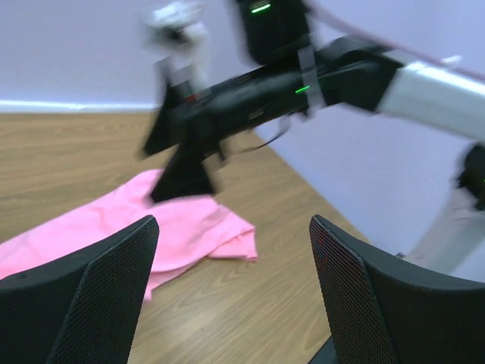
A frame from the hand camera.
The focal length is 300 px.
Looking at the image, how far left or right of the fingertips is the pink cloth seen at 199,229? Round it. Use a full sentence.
Seen from the wrist camera, the pink cloth seen at 199,229 is offset from the fingertips by 0.08 m to the left.
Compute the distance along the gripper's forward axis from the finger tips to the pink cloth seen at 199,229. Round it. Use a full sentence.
Along where the gripper points, the separation between its tips and the pink cloth seen at 199,229 is 0.22 m.
